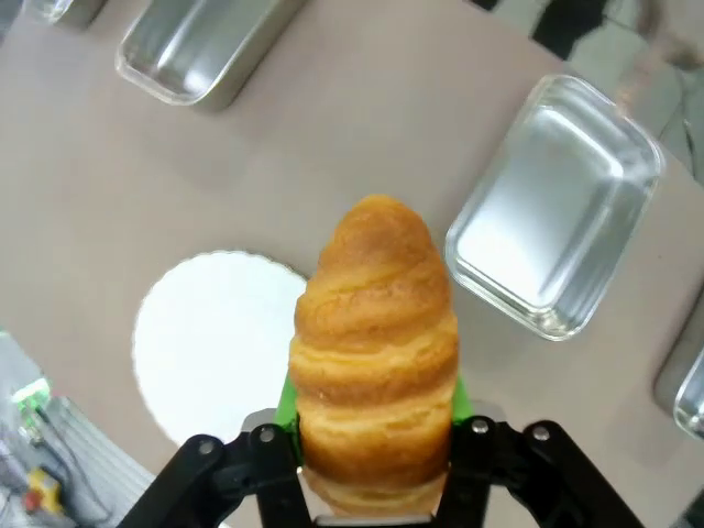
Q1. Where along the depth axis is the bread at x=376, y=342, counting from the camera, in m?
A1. The camera is 0.102 metres from the bread at x=376, y=342.

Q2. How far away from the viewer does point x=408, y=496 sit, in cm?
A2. 10.2 centimetres, roughly.

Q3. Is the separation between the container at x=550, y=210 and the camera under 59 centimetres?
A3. Yes

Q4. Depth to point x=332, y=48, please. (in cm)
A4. I'd estimate 31.5 centimetres.

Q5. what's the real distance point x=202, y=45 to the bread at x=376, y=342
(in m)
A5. Around 0.366 metres, point to point.

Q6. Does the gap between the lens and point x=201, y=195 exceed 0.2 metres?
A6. Yes

